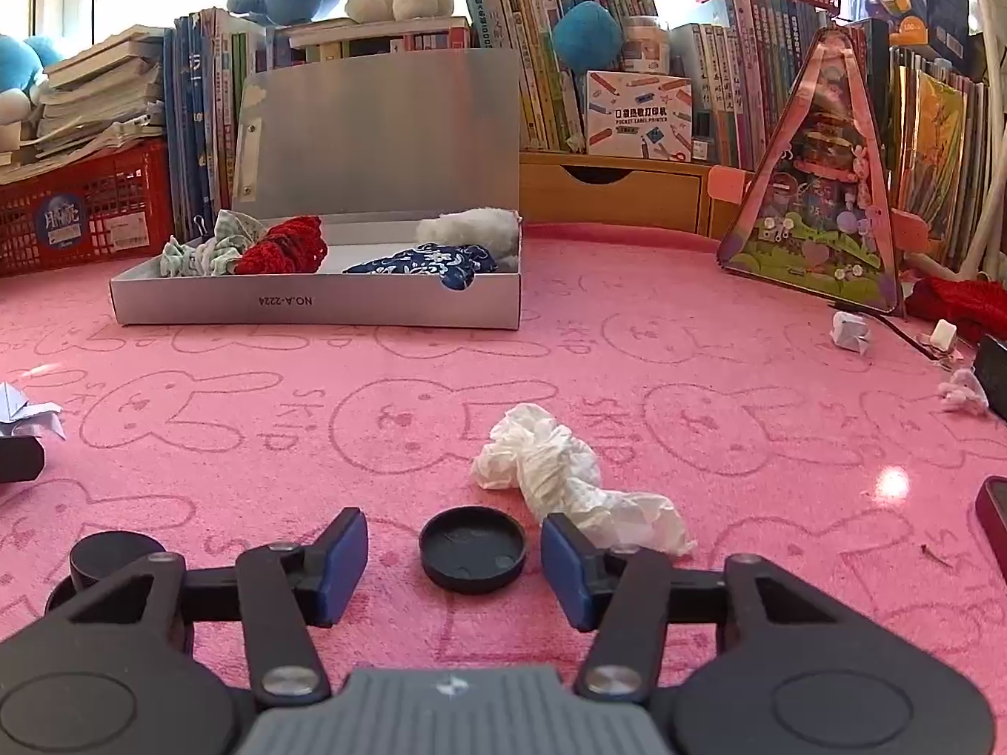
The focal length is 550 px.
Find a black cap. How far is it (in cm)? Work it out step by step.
Position in the image: (472, 547)
Edges: (419, 555), (525, 546)
Apparent size = sqrt((525 - 419)^2 + (555 - 546)^2) = 106 px
Physical size: about 3.3 cm
Distance from the camera = focal length * physical size / apparent size = 550 * 3.3 / 106 = 17.1 cm
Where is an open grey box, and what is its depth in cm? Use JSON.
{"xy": [316, 303], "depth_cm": 33.7}
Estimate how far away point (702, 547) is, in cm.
16.6
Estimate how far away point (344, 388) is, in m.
0.269
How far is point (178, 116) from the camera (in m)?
0.535
